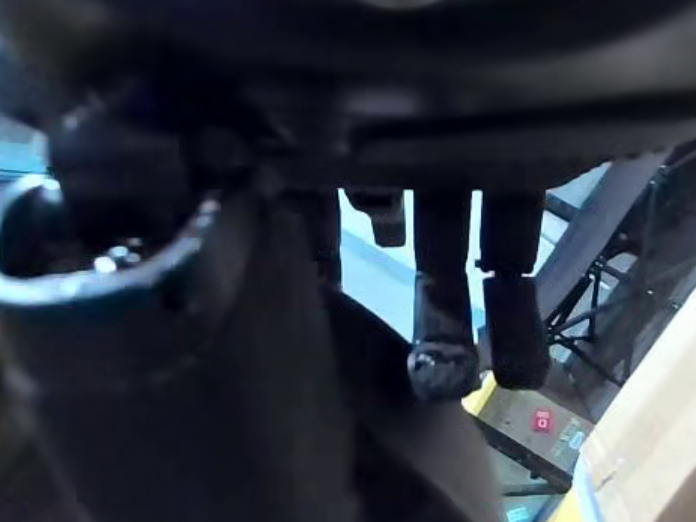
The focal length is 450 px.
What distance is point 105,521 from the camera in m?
0.07

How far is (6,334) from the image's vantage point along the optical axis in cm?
5.4

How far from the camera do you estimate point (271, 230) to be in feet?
0.21

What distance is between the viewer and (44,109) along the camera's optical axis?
0.06m

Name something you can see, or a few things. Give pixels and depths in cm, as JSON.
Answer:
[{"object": "dark housing", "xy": [335, 497], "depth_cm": 8.4}]

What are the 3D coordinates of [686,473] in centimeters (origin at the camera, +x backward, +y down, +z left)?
(-29.3, 14.7, -23.5)

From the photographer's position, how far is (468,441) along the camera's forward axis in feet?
0.36

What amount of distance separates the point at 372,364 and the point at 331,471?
0.088 feet

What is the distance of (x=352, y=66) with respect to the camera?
0.181 feet

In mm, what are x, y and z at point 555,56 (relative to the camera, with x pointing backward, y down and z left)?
(-51, -22, -23)

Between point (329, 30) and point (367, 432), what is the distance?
0.07 metres

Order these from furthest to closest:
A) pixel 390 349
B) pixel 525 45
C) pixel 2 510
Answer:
pixel 390 349
pixel 2 510
pixel 525 45

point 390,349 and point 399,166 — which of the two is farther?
point 390,349

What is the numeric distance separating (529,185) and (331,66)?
3.4 cm

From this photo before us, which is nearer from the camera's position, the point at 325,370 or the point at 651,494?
the point at 325,370

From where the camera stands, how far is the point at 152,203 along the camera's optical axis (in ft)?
0.19

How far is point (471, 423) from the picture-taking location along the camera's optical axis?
11.7 cm
